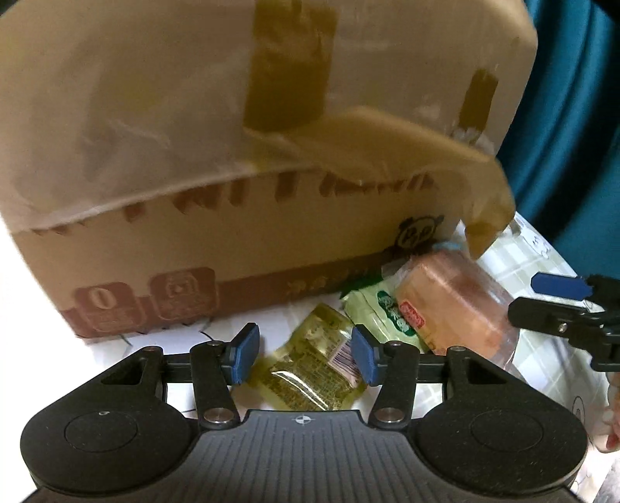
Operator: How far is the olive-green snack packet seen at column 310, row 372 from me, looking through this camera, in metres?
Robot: 0.163 m
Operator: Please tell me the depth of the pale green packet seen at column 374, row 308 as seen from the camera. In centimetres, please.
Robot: 18.4 cm
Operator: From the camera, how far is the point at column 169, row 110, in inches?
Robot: 3.0 in
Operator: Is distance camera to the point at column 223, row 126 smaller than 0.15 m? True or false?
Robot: true
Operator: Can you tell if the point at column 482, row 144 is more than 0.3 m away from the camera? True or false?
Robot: false
